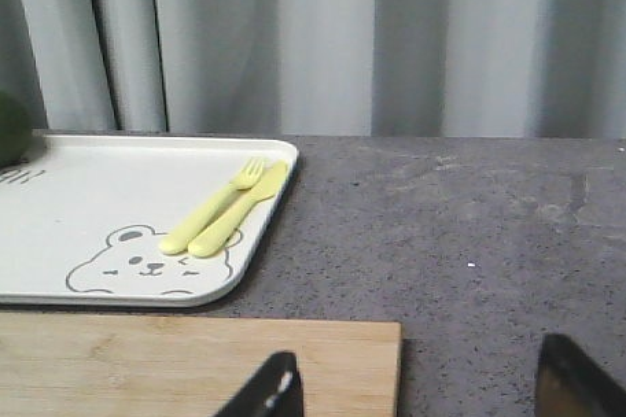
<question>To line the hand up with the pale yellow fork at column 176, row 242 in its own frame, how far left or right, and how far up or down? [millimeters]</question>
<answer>left: 182 mm; down: 130 mm</answer>
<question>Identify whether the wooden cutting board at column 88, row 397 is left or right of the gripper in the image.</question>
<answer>left</answer>
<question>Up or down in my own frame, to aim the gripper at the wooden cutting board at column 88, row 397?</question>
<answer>down</answer>
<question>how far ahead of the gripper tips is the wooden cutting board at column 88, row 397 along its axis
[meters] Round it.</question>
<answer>0.20 m</answer>
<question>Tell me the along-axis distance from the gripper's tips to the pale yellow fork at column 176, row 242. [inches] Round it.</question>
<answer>14 in</answer>
